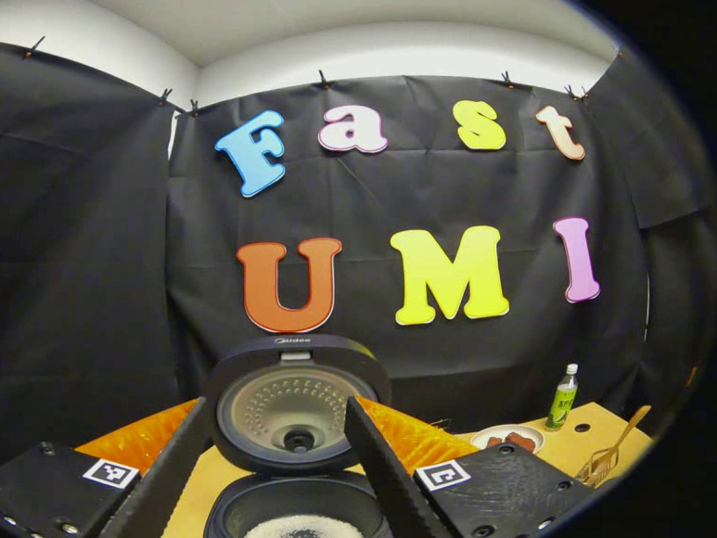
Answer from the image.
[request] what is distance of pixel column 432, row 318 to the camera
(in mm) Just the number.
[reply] 784
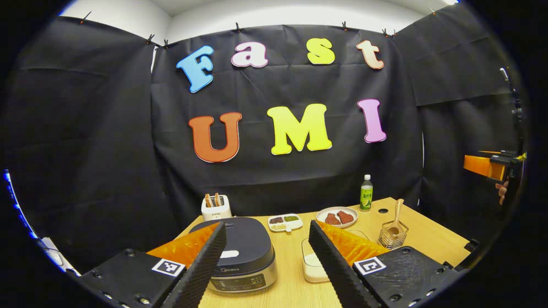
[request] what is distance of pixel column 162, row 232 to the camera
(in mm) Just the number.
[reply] 799
